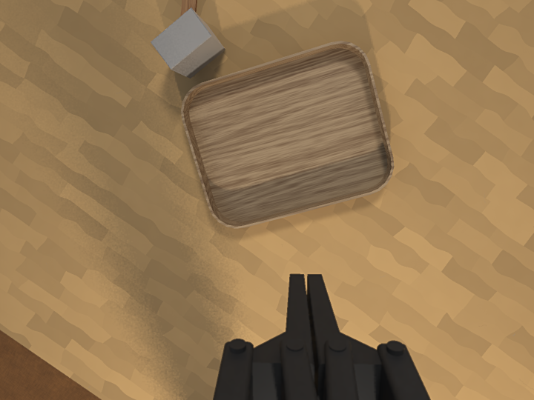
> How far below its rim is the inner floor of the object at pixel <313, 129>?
2.3 cm.
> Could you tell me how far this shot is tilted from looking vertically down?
10 degrees.
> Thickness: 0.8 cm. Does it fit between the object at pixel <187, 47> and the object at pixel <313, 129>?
Yes.
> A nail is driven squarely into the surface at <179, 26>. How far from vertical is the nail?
0 degrees.
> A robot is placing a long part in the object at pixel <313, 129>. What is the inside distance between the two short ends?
19.2 cm.
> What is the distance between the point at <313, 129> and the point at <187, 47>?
15.3 cm.
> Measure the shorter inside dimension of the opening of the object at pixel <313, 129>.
15.1 cm.
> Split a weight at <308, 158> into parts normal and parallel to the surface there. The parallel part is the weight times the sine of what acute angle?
0 degrees.
